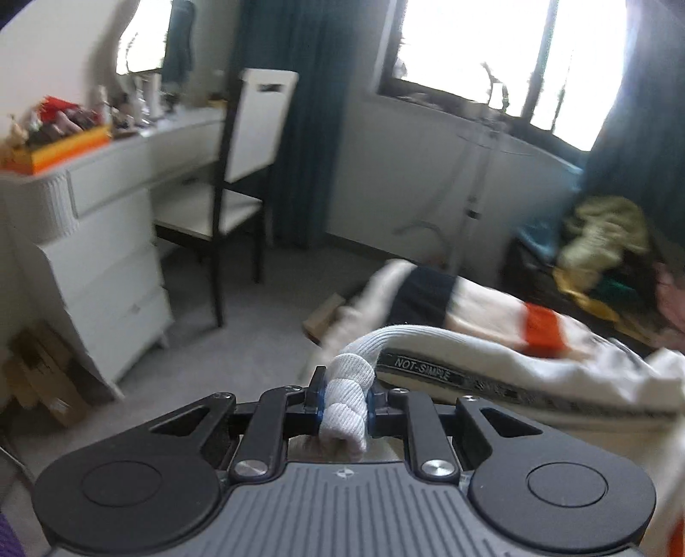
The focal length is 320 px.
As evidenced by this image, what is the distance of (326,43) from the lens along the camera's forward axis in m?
1.117

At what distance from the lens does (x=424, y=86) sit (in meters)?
1.174

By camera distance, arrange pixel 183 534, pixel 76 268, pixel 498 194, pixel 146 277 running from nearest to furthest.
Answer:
1. pixel 183 534
2. pixel 76 268
3. pixel 146 277
4. pixel 498 194

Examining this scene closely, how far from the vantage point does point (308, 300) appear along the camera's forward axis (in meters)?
1.397

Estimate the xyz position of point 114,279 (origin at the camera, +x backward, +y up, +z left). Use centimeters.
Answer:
(-82.3, 6.2, 72.7)

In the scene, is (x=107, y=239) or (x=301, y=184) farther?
(x=301, y=184)

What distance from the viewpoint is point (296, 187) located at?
61.12 inches

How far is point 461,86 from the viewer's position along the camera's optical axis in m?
1.177

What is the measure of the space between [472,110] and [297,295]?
3.788 ft

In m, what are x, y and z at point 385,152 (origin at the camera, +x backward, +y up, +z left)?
(-1.399, 0.700, -0.202)

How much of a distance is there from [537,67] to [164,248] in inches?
80.99

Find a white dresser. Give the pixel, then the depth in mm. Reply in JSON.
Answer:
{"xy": [86, 240], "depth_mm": 664}

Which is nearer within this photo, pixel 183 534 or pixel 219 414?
pixel 183 534

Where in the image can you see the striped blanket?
(480, 308)

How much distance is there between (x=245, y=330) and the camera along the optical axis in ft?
3.969

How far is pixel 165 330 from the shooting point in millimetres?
1126

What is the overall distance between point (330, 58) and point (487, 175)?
910mm

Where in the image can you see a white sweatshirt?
(535, 377)

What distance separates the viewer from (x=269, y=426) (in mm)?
78

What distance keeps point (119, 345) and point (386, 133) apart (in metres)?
1.423

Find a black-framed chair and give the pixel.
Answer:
(230, 184)
